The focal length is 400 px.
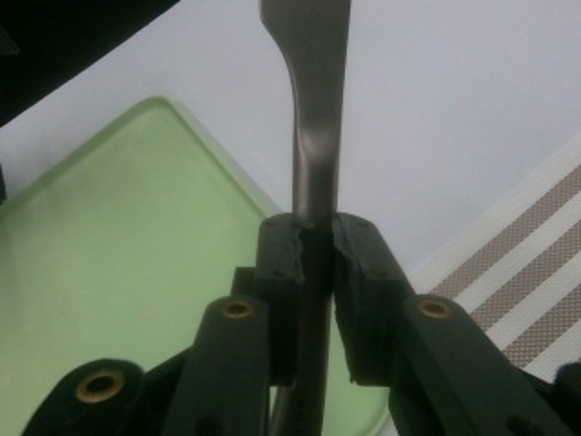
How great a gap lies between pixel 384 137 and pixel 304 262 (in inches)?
9.11

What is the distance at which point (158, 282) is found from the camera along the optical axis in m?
0.291

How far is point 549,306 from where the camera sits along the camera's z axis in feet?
0.672

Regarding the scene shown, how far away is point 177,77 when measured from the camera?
1.402ft

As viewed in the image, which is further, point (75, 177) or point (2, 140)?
point (2, 140)

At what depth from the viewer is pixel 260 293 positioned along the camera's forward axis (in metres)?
0.072

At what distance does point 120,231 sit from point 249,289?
284mm

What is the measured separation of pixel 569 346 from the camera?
19.4cm

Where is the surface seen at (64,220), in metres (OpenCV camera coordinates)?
(-0.212, 0.002, 0.361)

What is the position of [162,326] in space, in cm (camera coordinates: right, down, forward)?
(-8.9, 7.5, 27.0)

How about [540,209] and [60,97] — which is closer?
[540,209]

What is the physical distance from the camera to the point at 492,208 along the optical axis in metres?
0.242

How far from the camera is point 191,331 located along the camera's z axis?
26.1cm

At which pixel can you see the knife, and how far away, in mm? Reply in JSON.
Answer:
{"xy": [316, 91], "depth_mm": 77}

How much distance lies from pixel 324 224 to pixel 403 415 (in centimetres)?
3.9

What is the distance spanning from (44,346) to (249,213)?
18.7 cm

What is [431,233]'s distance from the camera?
24.6cm

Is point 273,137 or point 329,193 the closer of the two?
point 329,193
